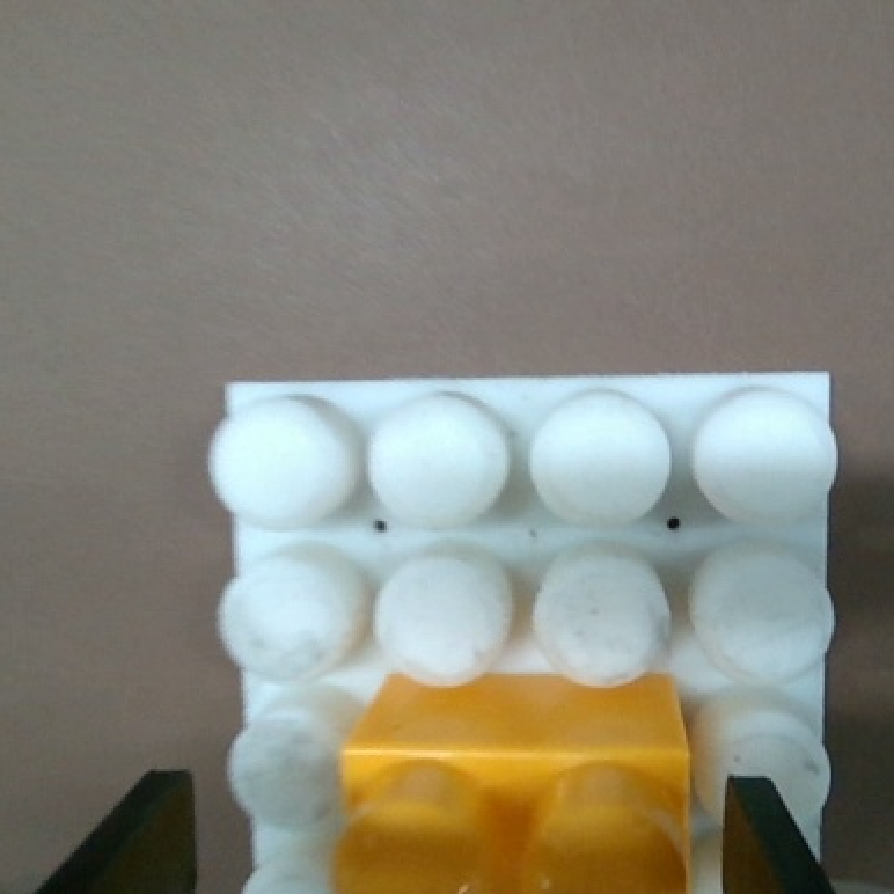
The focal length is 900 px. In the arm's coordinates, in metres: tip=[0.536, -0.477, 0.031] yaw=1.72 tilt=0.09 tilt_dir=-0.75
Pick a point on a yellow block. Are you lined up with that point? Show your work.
Yellow block: at (515, 781)
Going straight down, the gripper lands at: (462, 794)
Offset right in the picture ≈ 0.009 m
Offset up in the picture ≈ 0.003 m
Picture right, in the arm's axes = (cos(yaw), sin(yaw)) = (cos(1.72), sin(1.72)) = (-0.149, 0.989)
Picture up, in the arm's axes = (-sin(yaw), cos(yaw)) = (-0.989, -0.149)
Move = offset right × picture right + offset up × picture up = 0.009 × (-0.149, 0.989) + 0.003 × (-0.989, -0.149) = (-0.004, 0.008) m
Target = tip + move = (0.536, -0.477) + (-0.004, 0.008) = (0.532, -0.469) m
Length of the move = √((-0.004)² + 0.008²) = 0.009 m
Lined up (within 0.02 m)? 0.009 < 0.02, so yes
